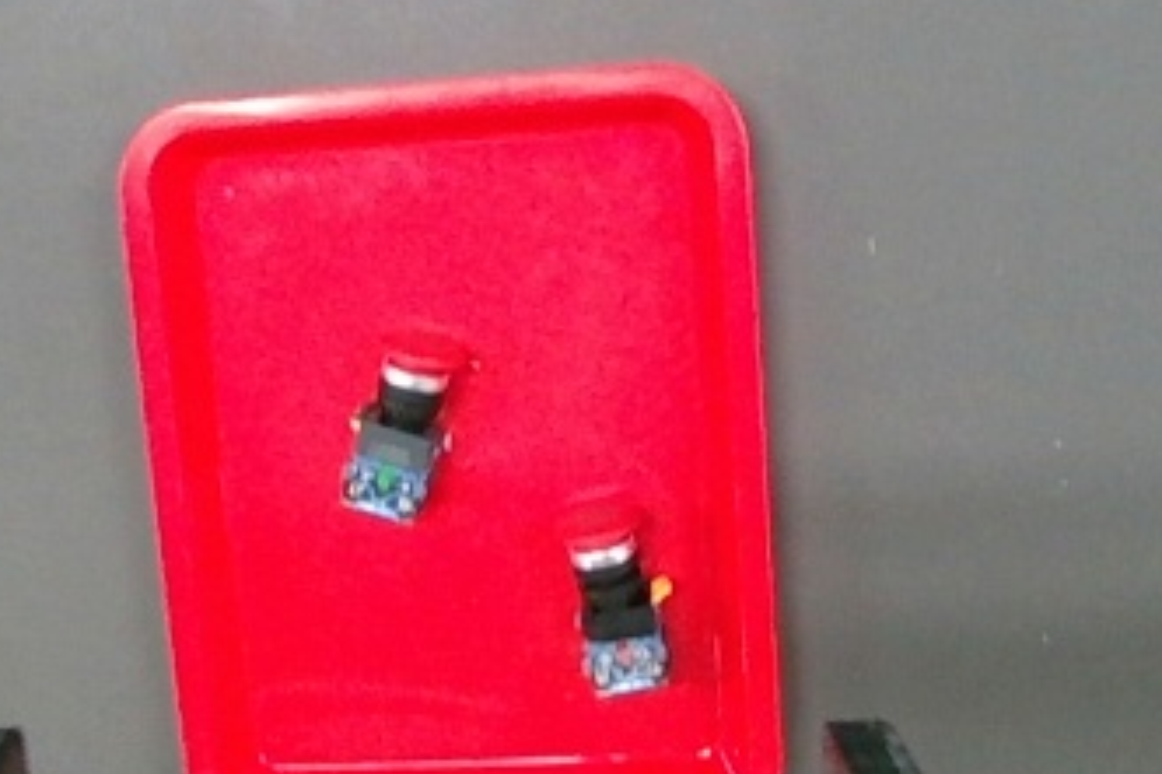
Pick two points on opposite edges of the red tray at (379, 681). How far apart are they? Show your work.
Actual size ≈ 27.0 cm
Edges: (154, 482), (766, 444)
Size in the image = √((766 - 154)² + (482 - 444)²) = 613 px
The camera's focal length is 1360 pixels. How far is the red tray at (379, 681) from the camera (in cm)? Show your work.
Distance = focal length · actual size / size in the image = 1360 · 27.0 / 613 = 59.9 cm
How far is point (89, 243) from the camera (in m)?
0.609
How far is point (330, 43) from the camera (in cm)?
58.7
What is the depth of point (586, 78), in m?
0.563
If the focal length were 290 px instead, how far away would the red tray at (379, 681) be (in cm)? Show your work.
Distance = focal length · actual size / size in the image = 290 · 27.0 / 613 = 12.8 cm
